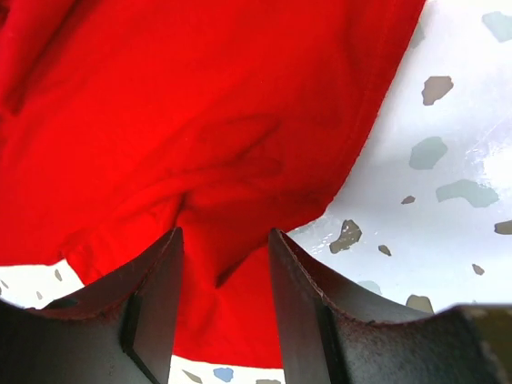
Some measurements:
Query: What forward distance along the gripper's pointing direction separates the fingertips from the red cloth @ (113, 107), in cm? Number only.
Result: 7.8
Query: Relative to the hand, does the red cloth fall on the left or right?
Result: left
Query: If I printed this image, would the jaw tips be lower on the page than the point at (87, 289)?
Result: no
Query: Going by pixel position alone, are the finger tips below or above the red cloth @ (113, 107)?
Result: below
